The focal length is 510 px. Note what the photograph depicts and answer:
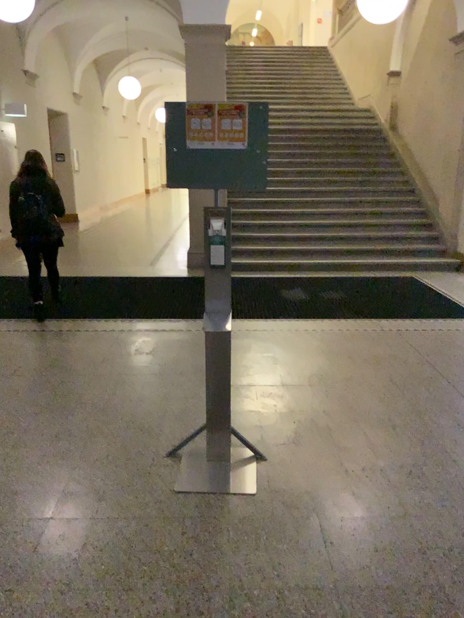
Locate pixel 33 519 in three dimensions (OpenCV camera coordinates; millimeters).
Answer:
(-875, 963, 2273)

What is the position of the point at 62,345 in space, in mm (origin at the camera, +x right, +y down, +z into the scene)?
(-1452, 372, 4422)

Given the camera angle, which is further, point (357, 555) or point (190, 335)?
point (190, 335)

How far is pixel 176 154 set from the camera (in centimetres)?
252

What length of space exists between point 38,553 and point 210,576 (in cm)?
71

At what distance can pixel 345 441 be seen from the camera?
292 centimetres

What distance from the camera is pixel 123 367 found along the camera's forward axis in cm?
398

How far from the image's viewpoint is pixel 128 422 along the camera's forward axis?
3141 mm

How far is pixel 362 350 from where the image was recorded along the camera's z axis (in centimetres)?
434

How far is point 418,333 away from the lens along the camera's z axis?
482cm

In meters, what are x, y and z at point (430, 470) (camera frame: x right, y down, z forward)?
(1.03, 0.87, 2.64)

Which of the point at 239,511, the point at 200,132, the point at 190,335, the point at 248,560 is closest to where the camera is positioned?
the point at 248,560

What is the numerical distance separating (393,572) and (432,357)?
8.21 ft

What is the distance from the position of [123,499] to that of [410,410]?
1902 millimetres

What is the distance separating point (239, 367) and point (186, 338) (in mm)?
810

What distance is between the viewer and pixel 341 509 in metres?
2.35

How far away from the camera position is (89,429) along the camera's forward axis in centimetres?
305

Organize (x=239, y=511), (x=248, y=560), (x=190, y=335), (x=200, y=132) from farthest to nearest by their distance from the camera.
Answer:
1. (x=190, y=335)
2. (x=200, y=132)
3. (x=239, y=511)
4. (x=248, y=560)

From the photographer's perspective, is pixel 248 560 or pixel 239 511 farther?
pixel 239 511

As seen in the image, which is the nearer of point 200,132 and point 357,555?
point 357,555

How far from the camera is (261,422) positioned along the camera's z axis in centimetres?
315

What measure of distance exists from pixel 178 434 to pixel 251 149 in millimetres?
1660

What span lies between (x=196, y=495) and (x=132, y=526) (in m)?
0.34
